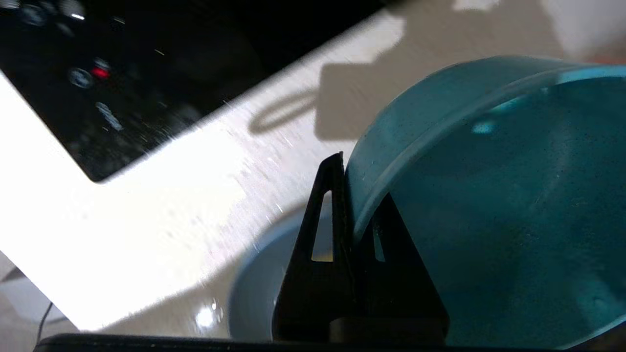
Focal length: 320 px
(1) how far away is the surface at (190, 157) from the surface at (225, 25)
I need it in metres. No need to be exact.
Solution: around 0.11 m
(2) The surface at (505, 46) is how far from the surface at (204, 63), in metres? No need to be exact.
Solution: around 0.26 m
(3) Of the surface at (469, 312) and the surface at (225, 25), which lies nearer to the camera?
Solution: the surface at (469, 312)
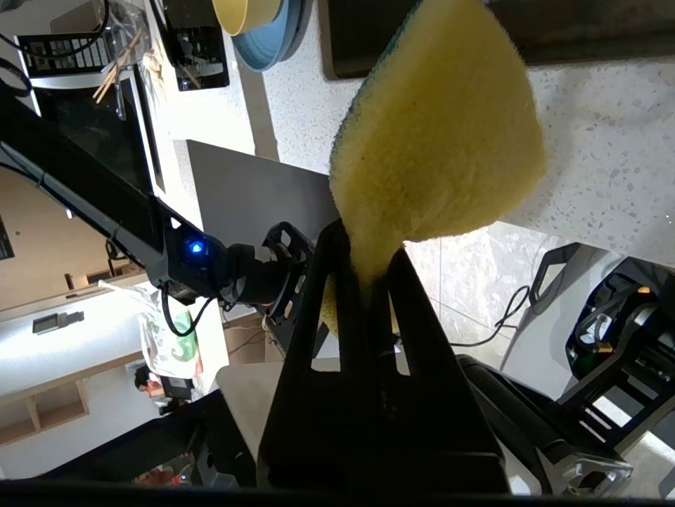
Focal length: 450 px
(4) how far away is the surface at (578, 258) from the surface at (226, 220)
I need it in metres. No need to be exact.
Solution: around 0.89 m
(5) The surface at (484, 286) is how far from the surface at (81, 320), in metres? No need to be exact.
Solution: around 2.89 m
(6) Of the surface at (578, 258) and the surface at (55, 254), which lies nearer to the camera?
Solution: the surface at (578, 258)
